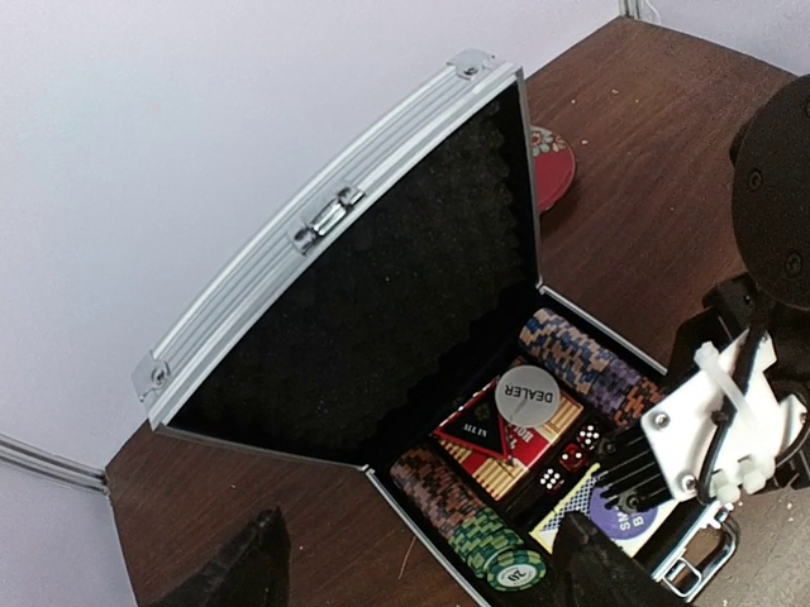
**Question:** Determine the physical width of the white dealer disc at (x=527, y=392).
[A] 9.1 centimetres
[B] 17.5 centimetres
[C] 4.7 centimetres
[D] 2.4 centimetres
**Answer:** [C]

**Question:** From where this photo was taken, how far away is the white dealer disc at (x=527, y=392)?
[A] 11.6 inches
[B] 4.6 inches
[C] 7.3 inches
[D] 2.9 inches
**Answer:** [A]

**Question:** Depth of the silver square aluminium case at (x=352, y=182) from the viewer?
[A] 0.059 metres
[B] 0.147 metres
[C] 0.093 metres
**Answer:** [B]

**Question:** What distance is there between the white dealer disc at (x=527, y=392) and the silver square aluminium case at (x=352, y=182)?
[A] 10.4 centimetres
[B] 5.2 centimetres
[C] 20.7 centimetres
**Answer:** [C]

